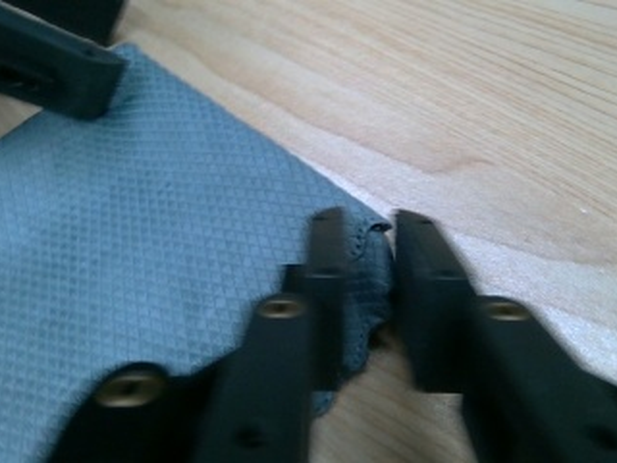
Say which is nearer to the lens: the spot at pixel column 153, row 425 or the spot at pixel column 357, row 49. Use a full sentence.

In the comparison between the spot at pixel column 153, row 425 and the spot at pixel column 357, row 49, the closer to the camera is the spot at pixel column 153, row 425.

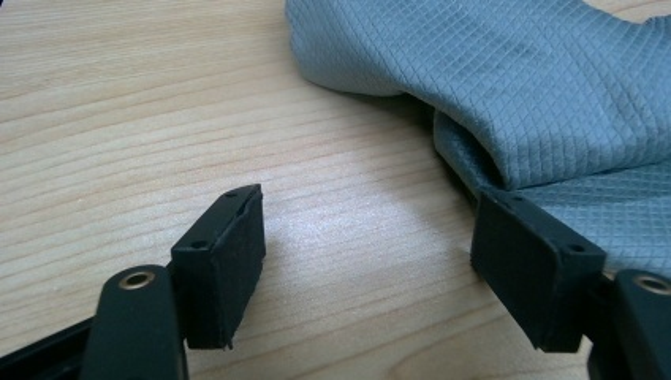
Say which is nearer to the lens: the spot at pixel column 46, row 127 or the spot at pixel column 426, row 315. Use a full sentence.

In the comparison between the spot at pixel column 46, row 127 and the spot at pixel column 426, row 315, the closer to the camera is the spot at pixel column 426, row 315.

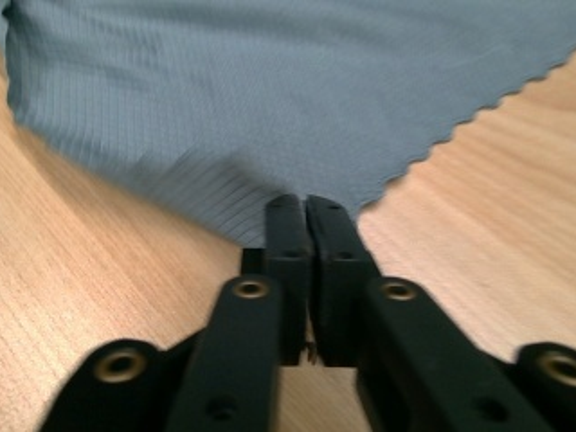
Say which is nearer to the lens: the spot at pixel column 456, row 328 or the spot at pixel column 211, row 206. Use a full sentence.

In the comparison between the spot at pixel column 456, row 328 and the spot at pixel column 211, row 206, the closer to the camera is the spot at pixel column 456, row 328.

